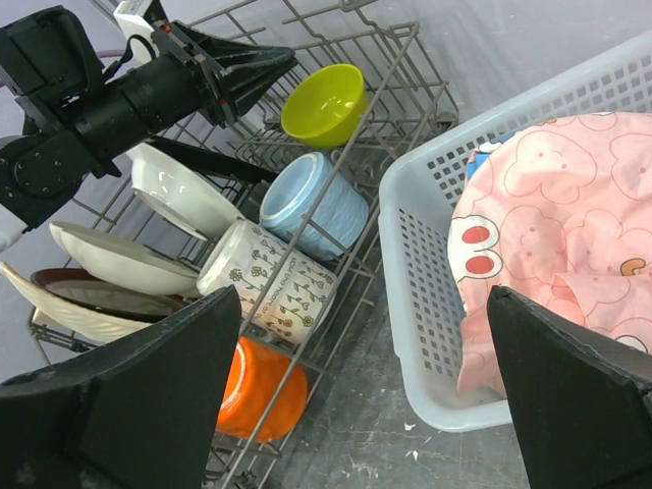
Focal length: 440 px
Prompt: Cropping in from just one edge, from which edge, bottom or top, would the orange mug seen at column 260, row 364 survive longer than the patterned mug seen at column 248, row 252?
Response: Top

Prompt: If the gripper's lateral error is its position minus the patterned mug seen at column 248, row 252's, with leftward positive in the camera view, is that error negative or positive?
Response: Negative

